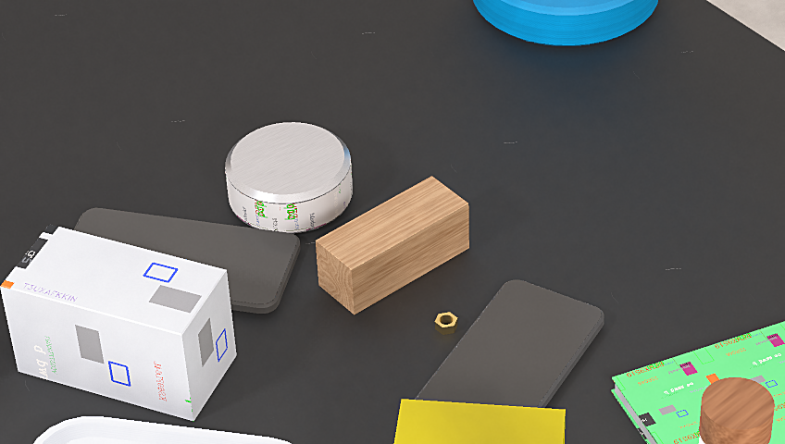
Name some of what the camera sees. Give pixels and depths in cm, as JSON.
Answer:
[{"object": "phone", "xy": [517, 349], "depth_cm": 131.2}, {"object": "box", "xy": [120, 321], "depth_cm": 125.1}]

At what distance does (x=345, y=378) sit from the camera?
4.295 feet

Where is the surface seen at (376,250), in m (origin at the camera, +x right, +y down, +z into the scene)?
(-0.010, 0.018, 1.339)

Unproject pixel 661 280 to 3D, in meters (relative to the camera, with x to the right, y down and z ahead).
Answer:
(0.175, 0.038, 1.367)

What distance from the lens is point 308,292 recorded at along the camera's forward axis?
136.9 centimetres

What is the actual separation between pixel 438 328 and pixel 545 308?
0.229 ft

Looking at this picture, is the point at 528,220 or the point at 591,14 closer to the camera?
the point at 528,220

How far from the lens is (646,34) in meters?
1.570

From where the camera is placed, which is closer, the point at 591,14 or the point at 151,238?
the point at 151,238

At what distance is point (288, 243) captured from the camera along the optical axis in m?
1.394

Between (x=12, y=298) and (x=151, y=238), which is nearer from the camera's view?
(x=12, y=298)

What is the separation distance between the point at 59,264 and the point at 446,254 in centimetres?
25.8

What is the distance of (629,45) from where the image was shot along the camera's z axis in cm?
156.0

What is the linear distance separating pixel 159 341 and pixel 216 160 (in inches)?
10.01

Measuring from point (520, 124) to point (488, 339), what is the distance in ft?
0.746

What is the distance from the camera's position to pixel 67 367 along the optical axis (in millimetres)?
1300

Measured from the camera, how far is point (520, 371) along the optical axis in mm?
1297

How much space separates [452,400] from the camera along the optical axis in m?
1.280
